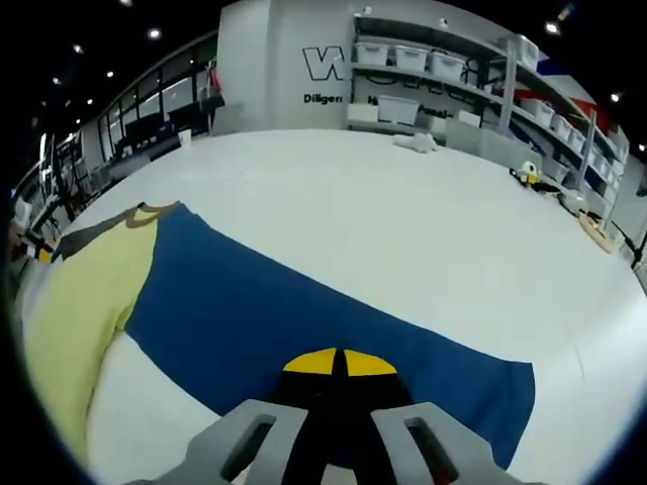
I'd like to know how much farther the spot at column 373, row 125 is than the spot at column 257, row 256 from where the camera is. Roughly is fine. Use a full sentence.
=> Along the optical axis, the spot at column 373, row 125 is offset behind the spot at column 257, row 256 by 145 centimetres.
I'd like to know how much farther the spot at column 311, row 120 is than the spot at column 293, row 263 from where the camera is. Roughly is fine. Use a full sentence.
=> Along the optical axis, the spot at column 311, row 120 is offset behind the spot at column 293, row 263 by 199 centimetres.
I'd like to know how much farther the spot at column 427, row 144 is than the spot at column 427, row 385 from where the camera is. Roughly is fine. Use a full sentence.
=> Along the optical axis, the spot at column 427, row 144 is offset behind the spot at column 427, row 385 by 45 centimetres.
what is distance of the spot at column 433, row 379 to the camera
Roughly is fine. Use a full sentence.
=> The camera sees the spot at column 433, row 379 at a depth of 11 centimetres.
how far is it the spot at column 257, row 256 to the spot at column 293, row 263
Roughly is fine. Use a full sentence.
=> A straight line from the spot at column 257, row 256 to the spot at column 293, row 263 would be 3 centimetres long.
